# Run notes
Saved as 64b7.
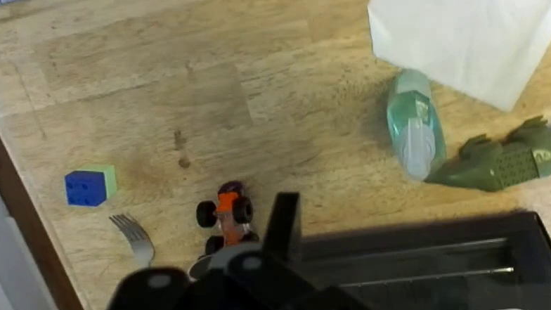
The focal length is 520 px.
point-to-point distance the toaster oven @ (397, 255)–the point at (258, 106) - 20.4cm
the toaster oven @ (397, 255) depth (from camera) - 49.1cm
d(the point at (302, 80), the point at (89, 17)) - 22.1cm
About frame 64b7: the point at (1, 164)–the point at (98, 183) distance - 143.9cm
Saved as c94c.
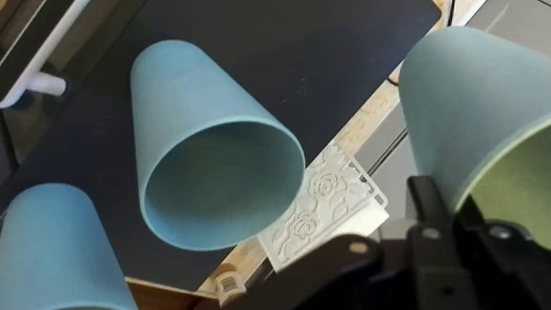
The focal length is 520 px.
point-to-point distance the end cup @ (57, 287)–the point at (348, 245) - 22.7cm
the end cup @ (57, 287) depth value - 29.6cm
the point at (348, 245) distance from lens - 11.8cm
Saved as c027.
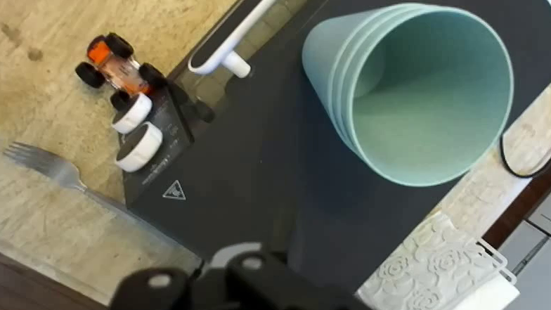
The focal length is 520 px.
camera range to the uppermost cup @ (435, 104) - 32.9cm
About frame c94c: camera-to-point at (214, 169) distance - 34.3cm
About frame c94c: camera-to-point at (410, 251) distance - 11.8cm
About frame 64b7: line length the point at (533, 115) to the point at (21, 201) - 178.1cm
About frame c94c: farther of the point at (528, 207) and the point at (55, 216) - the point at (55, 216)
